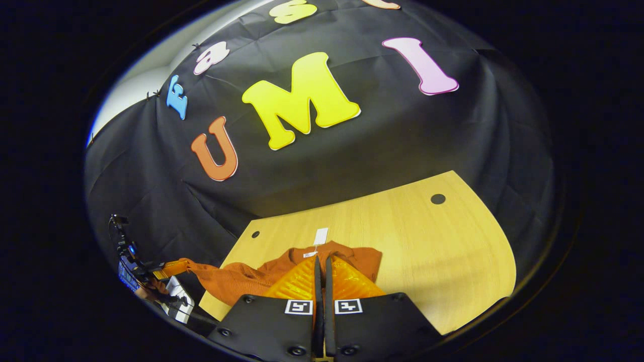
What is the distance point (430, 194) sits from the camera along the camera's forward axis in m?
0.474

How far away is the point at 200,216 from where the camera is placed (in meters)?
0.824

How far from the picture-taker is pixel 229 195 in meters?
0.727

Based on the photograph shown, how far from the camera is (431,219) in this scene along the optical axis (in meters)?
0.389

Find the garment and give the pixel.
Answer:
(241, 276)

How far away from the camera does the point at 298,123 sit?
50.1cm

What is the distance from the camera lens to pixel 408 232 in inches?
15.63

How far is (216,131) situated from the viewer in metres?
0.567

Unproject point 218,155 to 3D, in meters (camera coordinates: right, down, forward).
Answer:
(-0.485, -0.156, 0.623)

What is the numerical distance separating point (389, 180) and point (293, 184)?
373 mm

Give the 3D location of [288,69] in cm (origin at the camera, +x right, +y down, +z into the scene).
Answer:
(-12.0, -45.1, 40.4)

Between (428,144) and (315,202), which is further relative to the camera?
(315,202)

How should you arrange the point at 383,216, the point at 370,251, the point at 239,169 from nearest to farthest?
1. the point at 370,251
2. the point at 383,216
3. the point at 239,169

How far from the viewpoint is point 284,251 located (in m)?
0.546

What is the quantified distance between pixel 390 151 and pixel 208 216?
1.119m

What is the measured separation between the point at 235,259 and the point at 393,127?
87.7 centimetres

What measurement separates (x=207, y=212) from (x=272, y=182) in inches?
24.93

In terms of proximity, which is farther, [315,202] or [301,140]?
[315,202]
